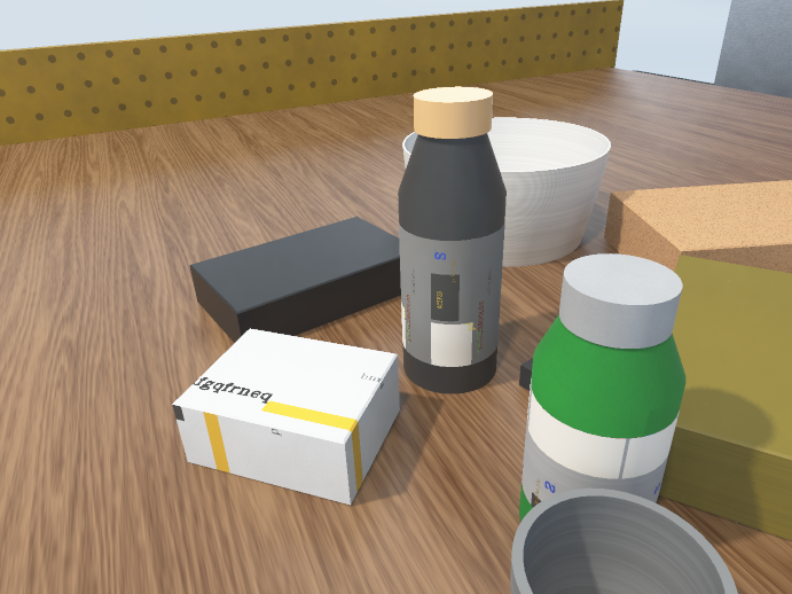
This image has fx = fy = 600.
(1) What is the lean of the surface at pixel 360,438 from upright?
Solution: 0°
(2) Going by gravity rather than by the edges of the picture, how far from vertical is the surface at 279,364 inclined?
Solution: 90°
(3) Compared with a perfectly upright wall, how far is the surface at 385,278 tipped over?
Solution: 0°
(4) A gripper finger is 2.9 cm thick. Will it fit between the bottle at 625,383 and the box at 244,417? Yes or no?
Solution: Yes
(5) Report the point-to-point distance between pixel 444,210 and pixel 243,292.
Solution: 12.8 cm
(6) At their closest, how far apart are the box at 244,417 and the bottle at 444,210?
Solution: 1.9 cm
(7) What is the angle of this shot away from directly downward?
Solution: 61°
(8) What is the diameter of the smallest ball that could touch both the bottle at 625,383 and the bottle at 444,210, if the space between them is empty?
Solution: 5.6 cm
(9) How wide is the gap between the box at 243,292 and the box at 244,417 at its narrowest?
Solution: 2.5 cm
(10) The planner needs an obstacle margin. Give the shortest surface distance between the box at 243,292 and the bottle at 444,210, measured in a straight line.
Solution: 4.8 cm
